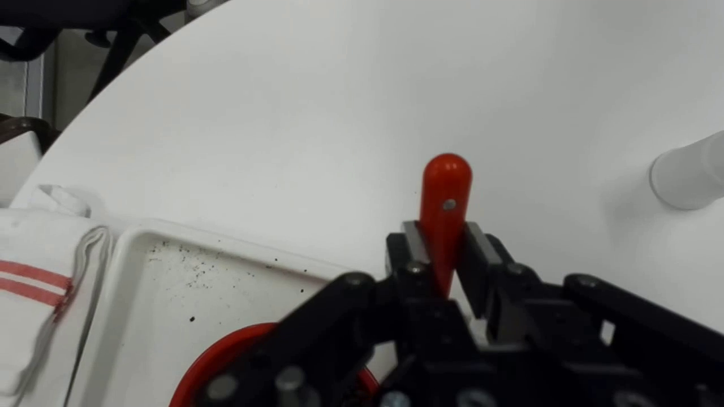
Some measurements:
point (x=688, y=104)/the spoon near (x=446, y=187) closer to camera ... The spoon near (x=446, y=187)
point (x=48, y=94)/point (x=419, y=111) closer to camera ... Point (x=419, y=111)
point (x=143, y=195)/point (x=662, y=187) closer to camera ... Point (x=662, y=187)
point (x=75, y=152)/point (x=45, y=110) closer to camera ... Point (x=75, y=152)
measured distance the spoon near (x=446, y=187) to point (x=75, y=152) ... 419 millimetres
